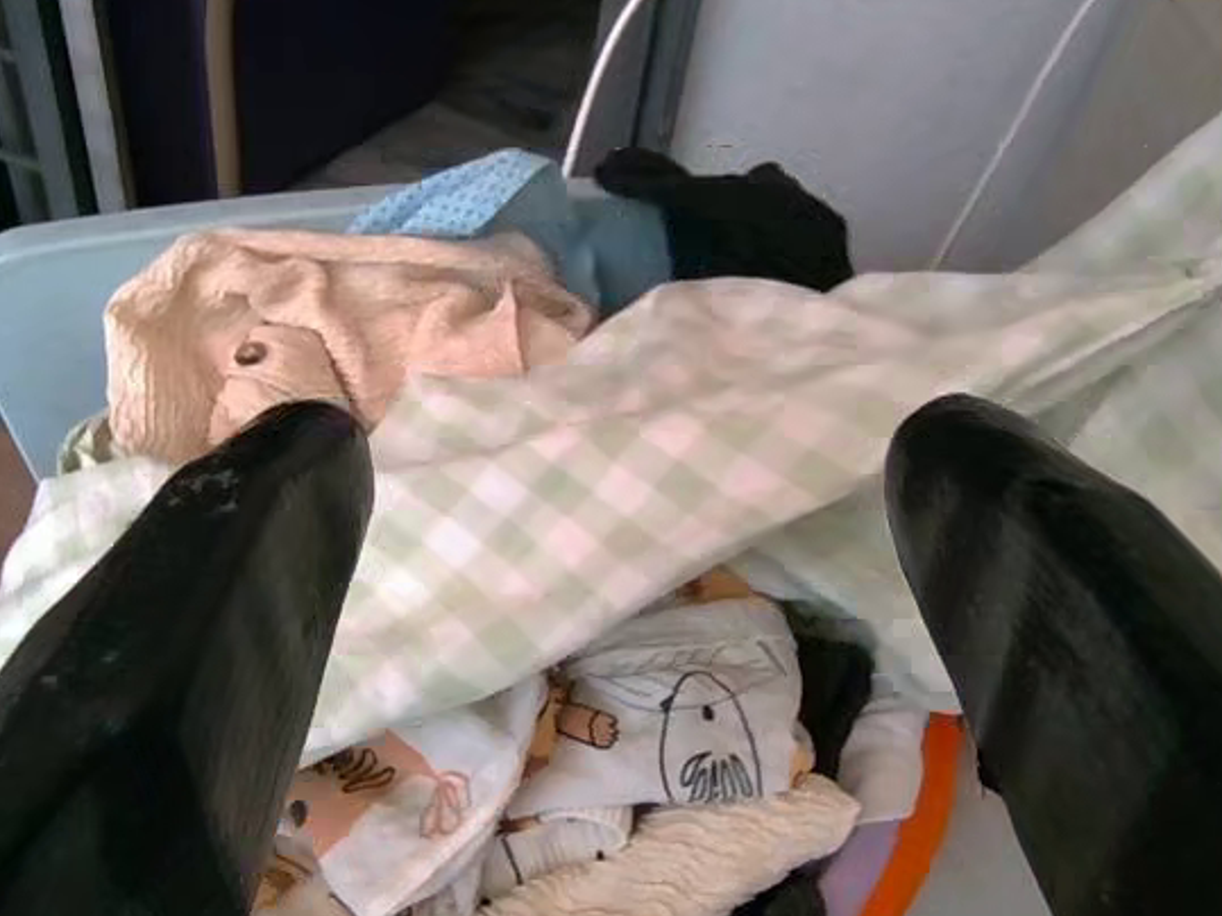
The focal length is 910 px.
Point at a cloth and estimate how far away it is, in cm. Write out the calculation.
Location: (241, 323)
Edges: (109, 363), (549, 278)
Apparent span = sqrt((549 - 109)^2 + (363 - 278)^2) = 448 px
Actual span: about 19.3 cm
Distance from the camera = focal length * actual span / apparent span = 910 * 19.3 / 448 = 39.2 cm
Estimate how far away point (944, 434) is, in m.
0.093
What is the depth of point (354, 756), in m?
0.283
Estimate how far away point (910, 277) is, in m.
0.309
